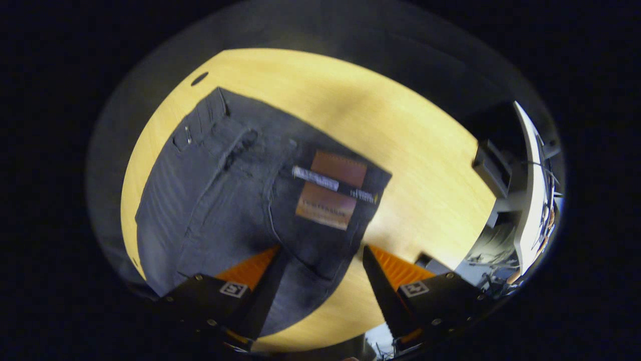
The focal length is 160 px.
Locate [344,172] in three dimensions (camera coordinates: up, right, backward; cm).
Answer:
(1.3, 2.0, -14.2)

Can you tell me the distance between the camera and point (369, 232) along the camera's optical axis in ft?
0.450

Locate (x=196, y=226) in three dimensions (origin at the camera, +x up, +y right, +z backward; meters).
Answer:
(-0.054, -0.142, -0.134)

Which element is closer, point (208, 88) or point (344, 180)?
point (344, 180)

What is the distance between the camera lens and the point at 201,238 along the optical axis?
131 mm

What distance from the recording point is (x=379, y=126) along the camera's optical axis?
0.150 metres

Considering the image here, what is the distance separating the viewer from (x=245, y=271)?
0.090 meters

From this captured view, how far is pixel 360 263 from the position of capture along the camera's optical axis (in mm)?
134

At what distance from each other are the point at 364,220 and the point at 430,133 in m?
0.136

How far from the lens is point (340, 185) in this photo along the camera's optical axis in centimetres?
14.0

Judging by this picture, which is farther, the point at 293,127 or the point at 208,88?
the point at 208,88

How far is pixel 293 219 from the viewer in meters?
0.137

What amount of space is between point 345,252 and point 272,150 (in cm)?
12.8

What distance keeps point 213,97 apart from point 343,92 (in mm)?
204

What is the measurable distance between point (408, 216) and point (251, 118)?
0.206m

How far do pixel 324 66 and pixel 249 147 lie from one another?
172 millimetres

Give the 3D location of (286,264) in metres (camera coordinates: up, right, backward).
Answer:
(-0.083, -0.033, -0.127)

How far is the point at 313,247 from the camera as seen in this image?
0.434 feet

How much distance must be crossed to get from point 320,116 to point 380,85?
9.8cm

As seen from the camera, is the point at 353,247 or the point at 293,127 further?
the point at 293,127

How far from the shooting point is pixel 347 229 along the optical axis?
13.4cm
